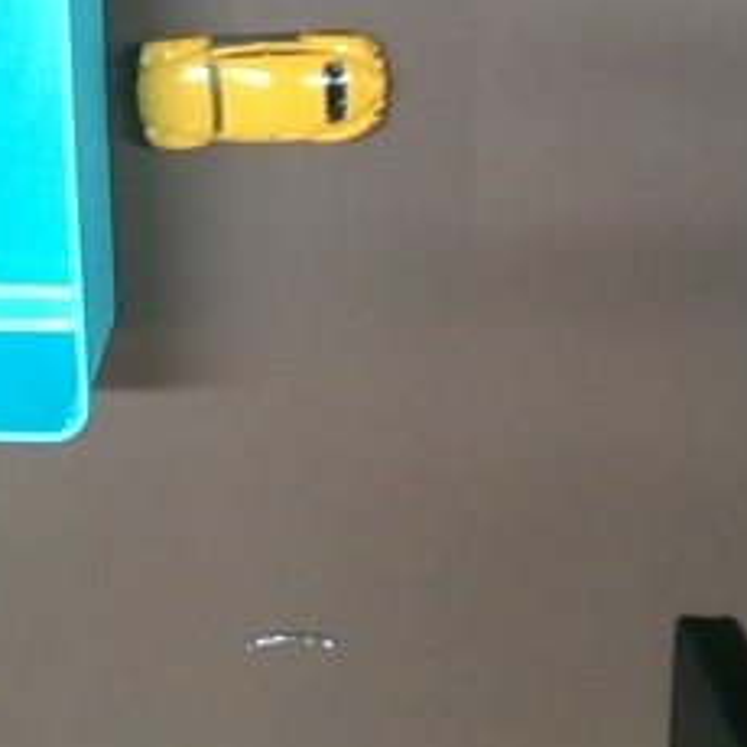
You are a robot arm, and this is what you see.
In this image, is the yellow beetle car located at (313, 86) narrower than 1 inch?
Nope

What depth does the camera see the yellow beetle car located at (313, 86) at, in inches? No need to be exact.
21

